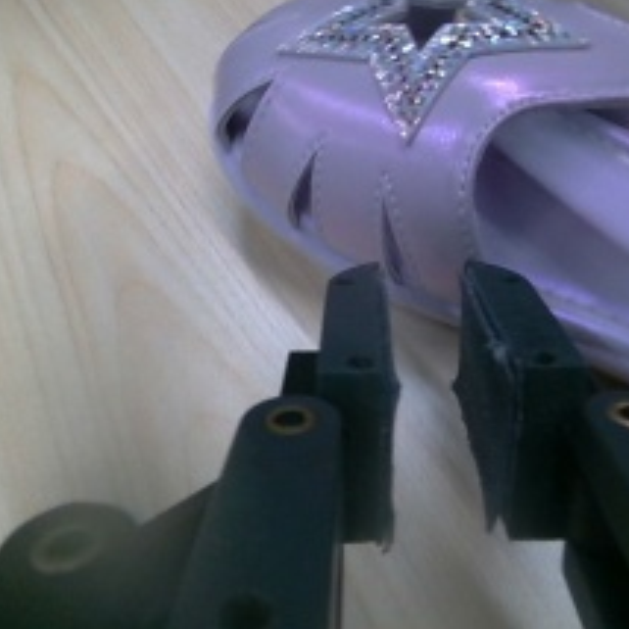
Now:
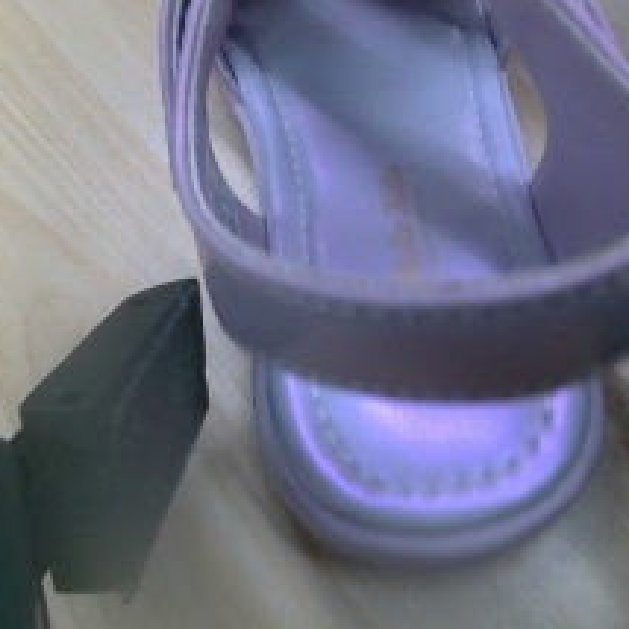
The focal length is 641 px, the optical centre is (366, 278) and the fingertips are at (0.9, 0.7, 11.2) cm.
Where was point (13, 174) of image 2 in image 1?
[166, 267]
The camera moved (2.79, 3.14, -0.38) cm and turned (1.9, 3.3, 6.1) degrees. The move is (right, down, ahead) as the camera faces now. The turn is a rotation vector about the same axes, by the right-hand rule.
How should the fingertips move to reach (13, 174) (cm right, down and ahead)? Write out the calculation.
In image 1: (166, 267)
Lens distortion: small
With the camera's turn undone = (166, 267) rotated by (-1.9, -3.3, -6.1) degrees = (126, 312)
Parallax in y = 312 - 174 = 138 px
Pixels from centre = 312 - 278 = 34 px
Depth = (focal length · move down - pixels from centre · move ahead) / parallax = (641 · 3.14 - 34 · (-0.38)) / 138 = (2012.74 - (-12.92)) / 138 = 2025.66 / 138 = 14.7 cm
Right of the camera = (x - centre x) · depth / focal length = (13 - 366) · 14.7 / 641 = -8.1 cm
Down from the camera = (y - centre y) · depth / focal length = (174 - 278) · 14.7 / 641 = -2.4 cm
Offset = (right, down, depth) - fingertips = (-8.1, -2.4, 14.7) - (0.9, 0.7, 11.2) = (-9.0, -3.1, 3.5) cm
Would closing now pinch that exact spot? no
